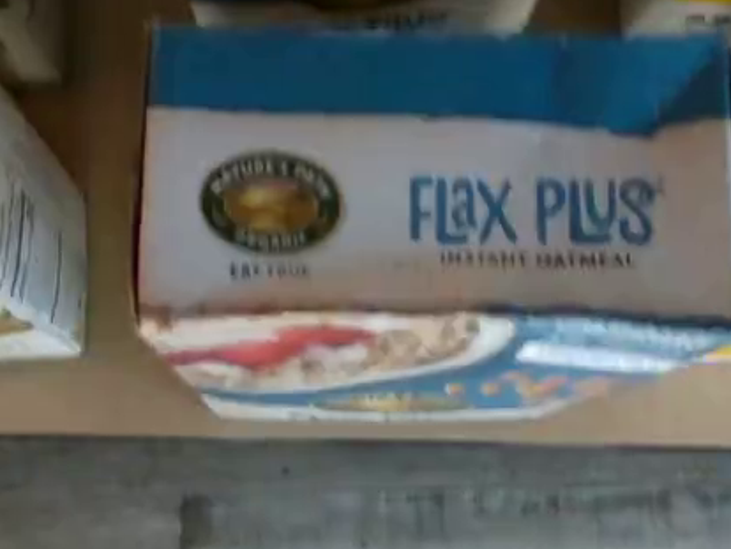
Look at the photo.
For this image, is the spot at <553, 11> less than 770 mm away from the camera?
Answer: yes
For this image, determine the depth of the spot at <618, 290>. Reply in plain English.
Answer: The camera is 219 mm from the spot at <618, 290>.
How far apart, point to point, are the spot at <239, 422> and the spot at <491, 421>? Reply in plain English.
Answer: Roughly 96 mm in a straight line.
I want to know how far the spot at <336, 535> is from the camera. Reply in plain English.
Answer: Depth: 479 mm.
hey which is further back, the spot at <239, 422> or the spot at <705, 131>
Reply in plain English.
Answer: The spot at <239, 422> is further.
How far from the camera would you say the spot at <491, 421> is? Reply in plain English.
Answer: It's roughly 409 mm from the lens.
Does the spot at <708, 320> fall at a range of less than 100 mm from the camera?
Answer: no
